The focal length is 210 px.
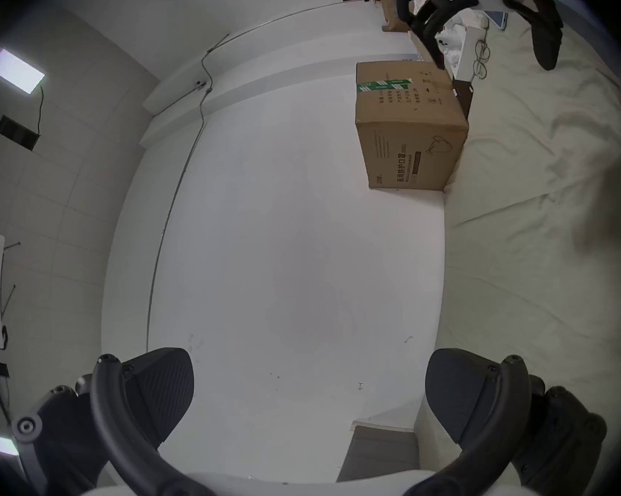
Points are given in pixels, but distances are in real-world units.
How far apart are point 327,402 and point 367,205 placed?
51.33 inches

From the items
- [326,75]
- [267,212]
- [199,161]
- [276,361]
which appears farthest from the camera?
[199,161]

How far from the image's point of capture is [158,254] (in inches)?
79.24

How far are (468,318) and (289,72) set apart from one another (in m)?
2.701

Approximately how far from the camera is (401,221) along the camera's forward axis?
1.204 m

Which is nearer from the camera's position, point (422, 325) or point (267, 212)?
point (422, 325)

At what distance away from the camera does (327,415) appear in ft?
3.463

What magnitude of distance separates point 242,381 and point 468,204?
1772mm

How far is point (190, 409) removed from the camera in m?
1.411

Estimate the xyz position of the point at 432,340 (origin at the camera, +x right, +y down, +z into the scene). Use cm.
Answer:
(69.5, 52.2, 97.7)

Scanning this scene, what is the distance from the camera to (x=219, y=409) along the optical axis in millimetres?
1311

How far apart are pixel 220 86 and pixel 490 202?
344.4 centimetres

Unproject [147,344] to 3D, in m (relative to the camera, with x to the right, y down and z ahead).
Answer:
(-1.940, 1.134, 1.806)

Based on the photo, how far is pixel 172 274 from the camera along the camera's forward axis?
1837mm

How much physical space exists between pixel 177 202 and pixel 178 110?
2.119m

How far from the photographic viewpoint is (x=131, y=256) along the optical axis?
7.651ft

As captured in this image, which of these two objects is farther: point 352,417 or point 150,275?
point 150,275

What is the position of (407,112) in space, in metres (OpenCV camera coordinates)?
(0.410, -0.573, 0.701)

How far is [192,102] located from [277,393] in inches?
158.15

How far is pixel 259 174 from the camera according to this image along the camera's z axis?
1692mm

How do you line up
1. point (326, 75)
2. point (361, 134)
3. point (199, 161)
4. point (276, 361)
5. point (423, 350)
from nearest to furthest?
point (361, 134), point (423, 350), point (276, 361), point (326, 75), point (199, 161)

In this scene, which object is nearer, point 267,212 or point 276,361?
point 276,361

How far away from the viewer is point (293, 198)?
4.948 feet
